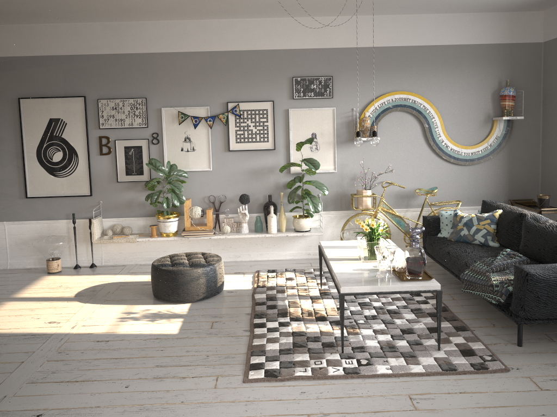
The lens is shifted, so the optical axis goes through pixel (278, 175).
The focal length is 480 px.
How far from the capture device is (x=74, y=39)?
19.1 feet

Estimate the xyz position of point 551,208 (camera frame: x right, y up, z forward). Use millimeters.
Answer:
(3140, -375, 5540)

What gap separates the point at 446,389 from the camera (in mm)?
2968

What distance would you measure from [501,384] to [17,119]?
580 cm

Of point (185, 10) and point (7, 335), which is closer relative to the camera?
point (7, 335)

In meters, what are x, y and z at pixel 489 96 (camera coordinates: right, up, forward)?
(2.63, 0.99, 6.00)

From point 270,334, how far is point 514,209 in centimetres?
276

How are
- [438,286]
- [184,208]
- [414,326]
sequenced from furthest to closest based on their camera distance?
[184,208] > [414,326] > [438,286]

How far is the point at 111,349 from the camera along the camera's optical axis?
3664mm

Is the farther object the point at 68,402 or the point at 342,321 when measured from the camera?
the point at 342,321

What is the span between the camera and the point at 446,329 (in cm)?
381

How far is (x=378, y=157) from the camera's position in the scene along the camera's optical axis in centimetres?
604

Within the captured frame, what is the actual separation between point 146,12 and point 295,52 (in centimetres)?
180

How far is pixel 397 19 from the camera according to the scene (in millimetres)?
5889

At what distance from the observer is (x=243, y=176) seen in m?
6.03

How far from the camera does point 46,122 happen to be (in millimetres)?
5897

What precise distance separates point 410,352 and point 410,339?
24 centimetres

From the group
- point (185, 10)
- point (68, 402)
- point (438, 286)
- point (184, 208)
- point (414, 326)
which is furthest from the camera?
point (184, 208)

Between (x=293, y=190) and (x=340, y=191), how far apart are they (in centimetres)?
65

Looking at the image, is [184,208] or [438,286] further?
[184,208]

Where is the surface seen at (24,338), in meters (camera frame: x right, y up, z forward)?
(-2.06, -1.33, 3.92)

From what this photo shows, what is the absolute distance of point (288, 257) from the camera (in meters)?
6.11

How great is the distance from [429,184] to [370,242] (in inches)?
96.1
